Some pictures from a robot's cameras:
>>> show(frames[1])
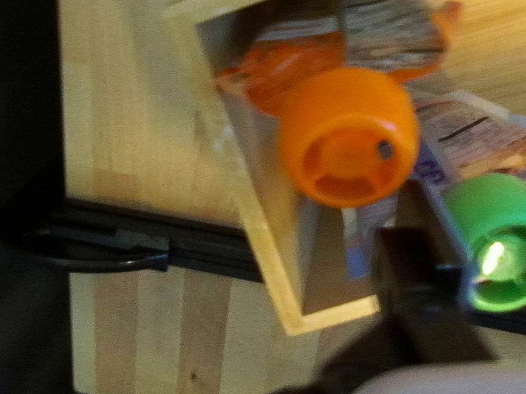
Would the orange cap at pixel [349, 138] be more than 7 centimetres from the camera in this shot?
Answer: Yes
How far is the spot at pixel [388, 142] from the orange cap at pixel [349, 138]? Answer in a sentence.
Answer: I'd say 0.9 centimetres.
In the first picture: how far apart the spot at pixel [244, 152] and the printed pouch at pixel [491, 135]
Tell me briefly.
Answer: Close to 7.9 centimetres.
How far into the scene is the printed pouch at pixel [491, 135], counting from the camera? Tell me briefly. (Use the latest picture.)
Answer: Looks like 20.6 centimetres.
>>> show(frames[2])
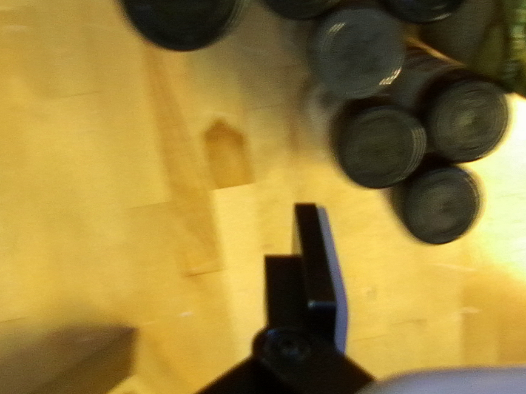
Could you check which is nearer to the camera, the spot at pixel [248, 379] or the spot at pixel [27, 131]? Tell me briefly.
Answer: Should be the spot at pixel [248, 379].
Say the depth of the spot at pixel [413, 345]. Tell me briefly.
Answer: 48.9 centimetres.
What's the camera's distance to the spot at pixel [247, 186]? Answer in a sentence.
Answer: The depth is 42.6 centimetres.
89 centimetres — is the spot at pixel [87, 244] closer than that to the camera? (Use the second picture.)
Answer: Yes
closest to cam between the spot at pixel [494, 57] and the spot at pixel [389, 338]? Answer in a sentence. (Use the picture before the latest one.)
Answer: It's the spot at pixel [389, 338].
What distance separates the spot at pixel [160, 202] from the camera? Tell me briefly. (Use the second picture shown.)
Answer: Depth: 42.2 centimetres.
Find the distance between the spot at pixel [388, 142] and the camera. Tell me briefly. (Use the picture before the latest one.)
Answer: Somewhere near 14.3 centimetres.
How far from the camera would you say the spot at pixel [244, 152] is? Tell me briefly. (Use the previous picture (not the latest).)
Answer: Roughly 21.0 centimetres.
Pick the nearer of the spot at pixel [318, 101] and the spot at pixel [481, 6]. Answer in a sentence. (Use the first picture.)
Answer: I'd say the spot at pixel [318, 101].
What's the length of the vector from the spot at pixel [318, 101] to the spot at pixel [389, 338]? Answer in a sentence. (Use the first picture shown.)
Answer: It comes to 5.6 centimetres.
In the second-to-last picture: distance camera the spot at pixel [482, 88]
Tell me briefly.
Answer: Estimated at 29.3 centimetres.
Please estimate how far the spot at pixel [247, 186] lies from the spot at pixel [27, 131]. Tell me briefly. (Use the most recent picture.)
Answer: Approximately 14.5 centimetres.
